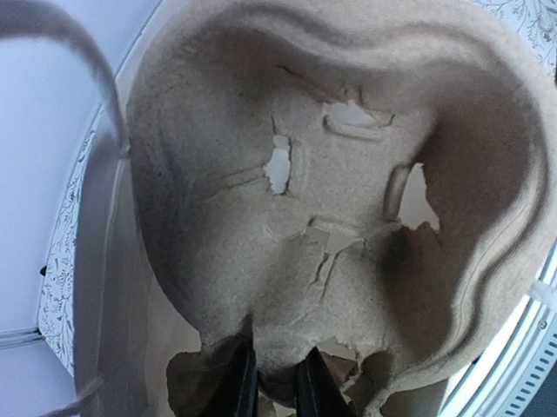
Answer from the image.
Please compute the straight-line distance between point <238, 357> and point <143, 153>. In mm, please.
61
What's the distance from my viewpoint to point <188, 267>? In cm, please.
8.7
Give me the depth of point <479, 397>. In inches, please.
9.6
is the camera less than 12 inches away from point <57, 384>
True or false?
false
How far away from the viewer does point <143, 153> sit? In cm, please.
7.0
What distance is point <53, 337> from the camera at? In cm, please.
49.6
